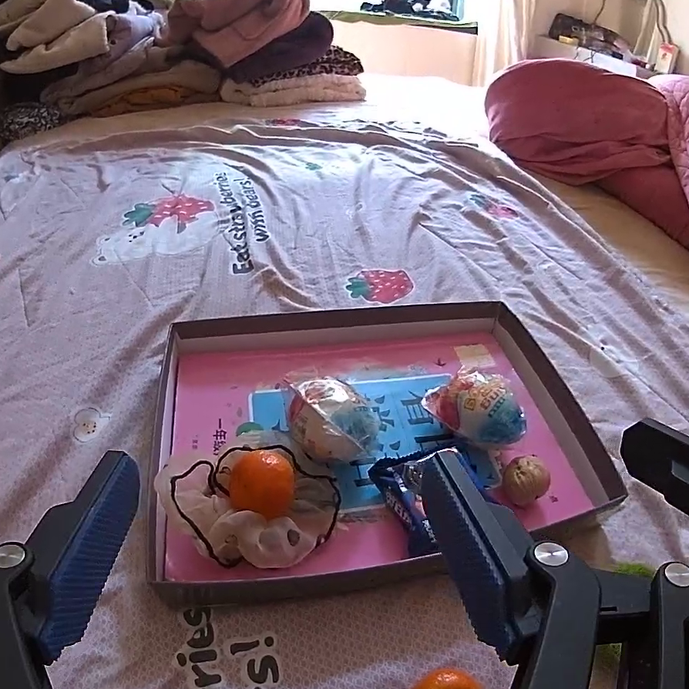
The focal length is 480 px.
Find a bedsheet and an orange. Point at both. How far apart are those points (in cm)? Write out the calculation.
Bedsheet: pixel (367, 186), depth ≈ 65.3 cm
Orange: pixel (263, 478), depth ≈ 25.5 cm
Difference in the image plane ≈ 31.9 cm
Depth difference = 65.3 - 25.5 = 39.8 cm
Total distance = sqrt(difference in the image plane^2 + depth difference^2) = sqrt(31.9^2 + 39.8^2) = 51.0 cm
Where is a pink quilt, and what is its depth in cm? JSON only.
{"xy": [640, 151], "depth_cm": 63.9}
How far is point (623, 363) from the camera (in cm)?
38.4
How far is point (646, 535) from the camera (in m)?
0.24
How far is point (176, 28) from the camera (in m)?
1.05
